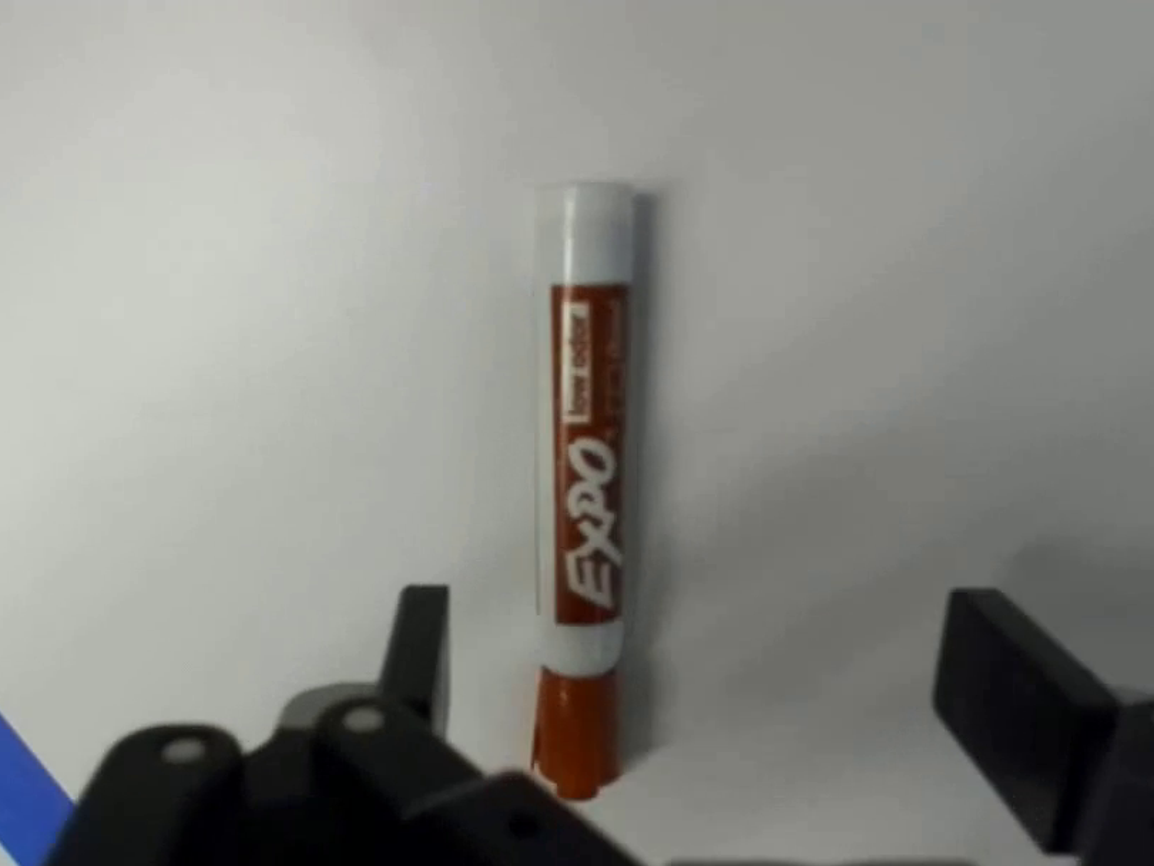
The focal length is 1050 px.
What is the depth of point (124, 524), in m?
0.229
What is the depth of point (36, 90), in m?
0.210
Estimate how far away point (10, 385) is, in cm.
22.5
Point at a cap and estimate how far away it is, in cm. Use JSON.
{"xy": [574, 721], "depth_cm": 21.3}
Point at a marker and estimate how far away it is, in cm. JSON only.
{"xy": [586, 211], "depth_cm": 19.2}
